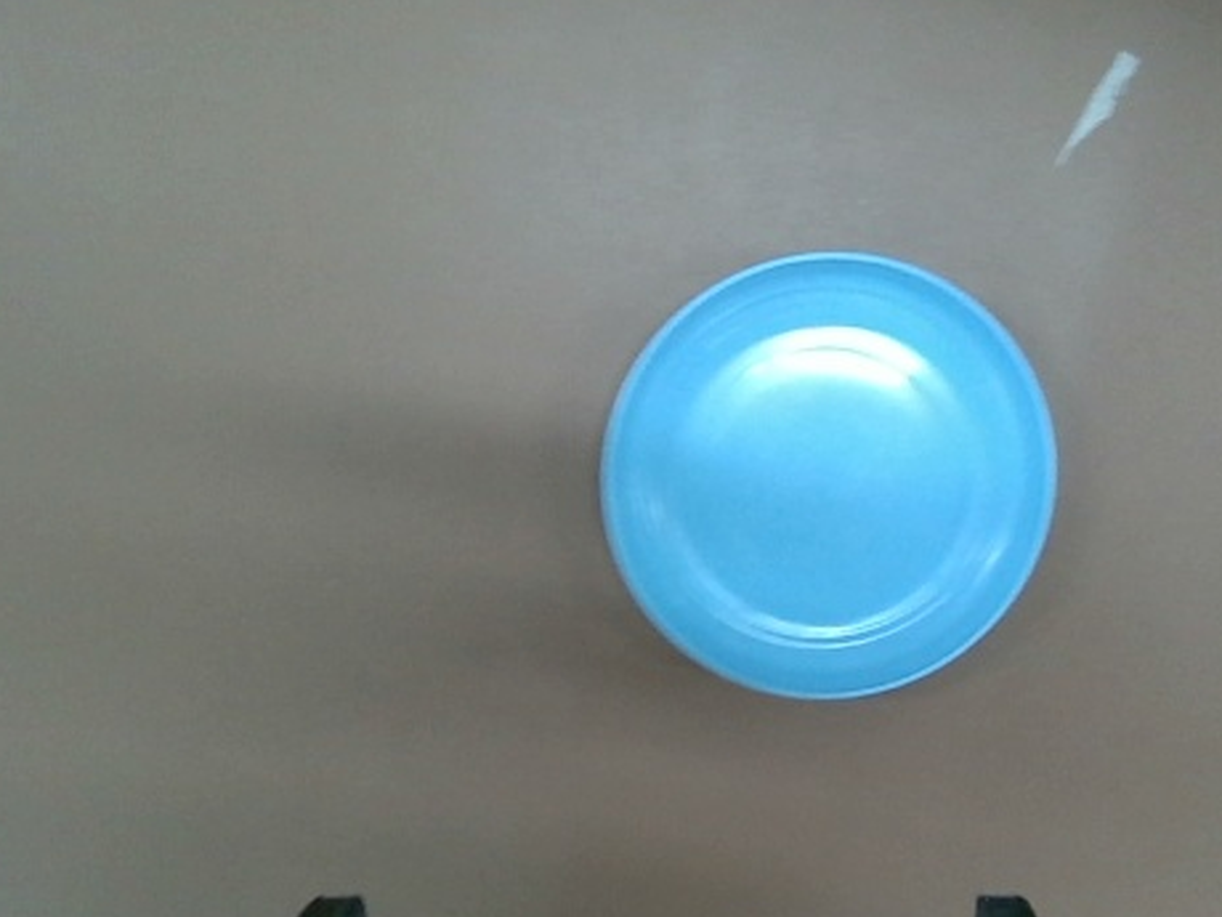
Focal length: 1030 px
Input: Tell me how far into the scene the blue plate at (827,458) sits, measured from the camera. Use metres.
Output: 0.468 m
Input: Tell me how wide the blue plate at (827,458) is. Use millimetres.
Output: 199 mm
